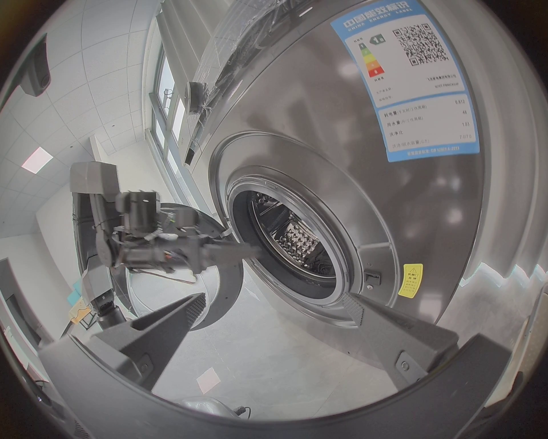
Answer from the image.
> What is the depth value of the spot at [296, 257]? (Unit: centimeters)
51.7
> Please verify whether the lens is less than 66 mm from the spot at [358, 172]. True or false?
false
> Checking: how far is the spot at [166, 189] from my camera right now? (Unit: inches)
120.3
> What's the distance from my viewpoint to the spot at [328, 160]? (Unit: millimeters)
120
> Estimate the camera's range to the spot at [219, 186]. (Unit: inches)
13.1
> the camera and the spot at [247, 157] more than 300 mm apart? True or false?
false
